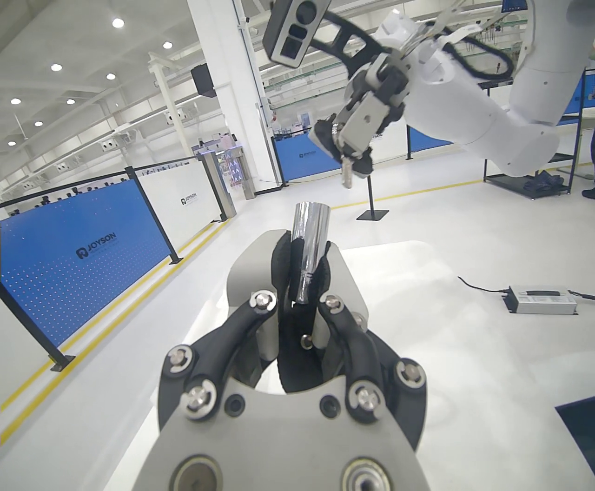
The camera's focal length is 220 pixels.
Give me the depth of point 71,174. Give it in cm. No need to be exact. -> 540 centimetres.
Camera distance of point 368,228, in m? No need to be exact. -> The depth is 2.27 metres.
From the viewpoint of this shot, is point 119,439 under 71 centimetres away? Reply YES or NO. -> NO.
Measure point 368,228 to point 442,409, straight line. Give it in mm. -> Roughly 2144 millimetres in a straight line.
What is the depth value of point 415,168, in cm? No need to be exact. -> 391 centimetres.
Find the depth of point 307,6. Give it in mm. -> The camera is 166 millimetres from point 307,6.
